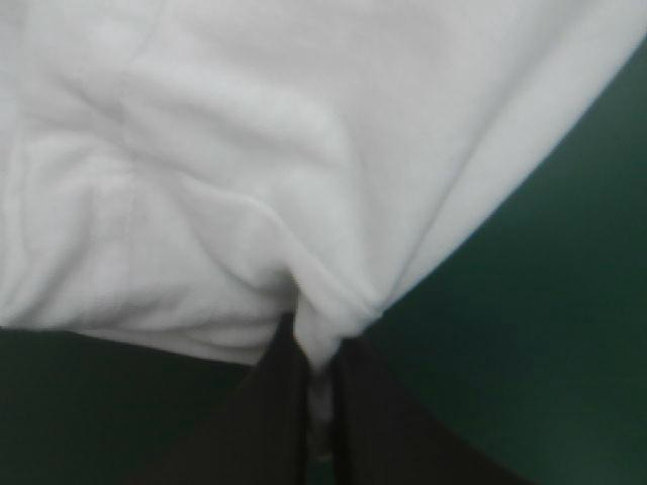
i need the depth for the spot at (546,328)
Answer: 109 mm
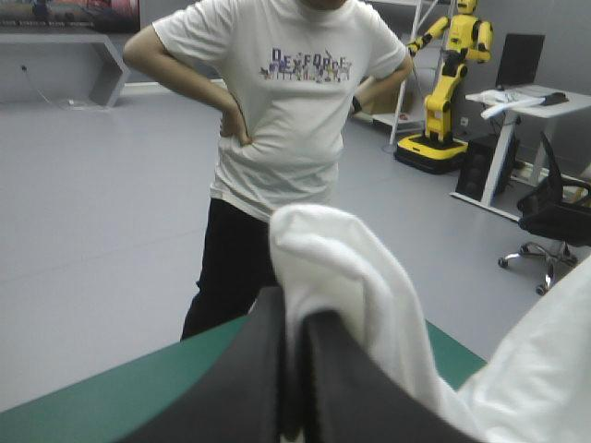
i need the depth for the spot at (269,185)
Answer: 1205 mm
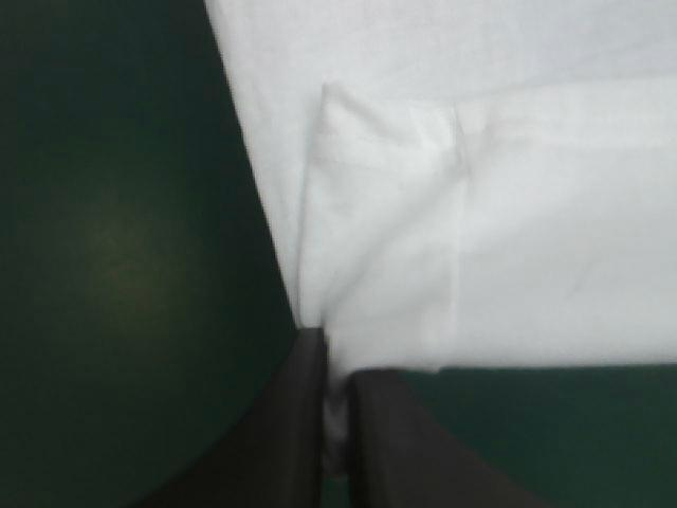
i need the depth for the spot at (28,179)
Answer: 184 mm
